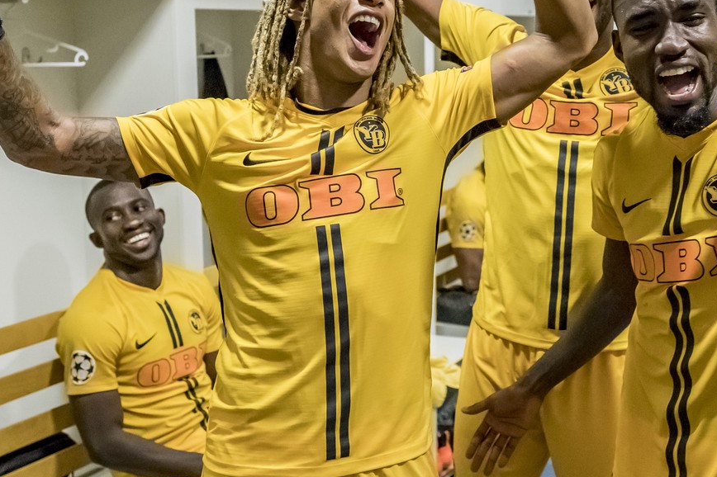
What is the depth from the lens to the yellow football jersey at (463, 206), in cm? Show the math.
Edge pixels: (480, 162), (475, 249)
Physical span across the line of sight ≈ 41.5 cm
Apparent span = sqrt((480 - 475)^2 + (249 - 162)^2) = 87 px
Focal length ≈ 980 px
Depth = focal length * physical span / apparent span = 980 * 41.5 / 87 = 467.5 cm
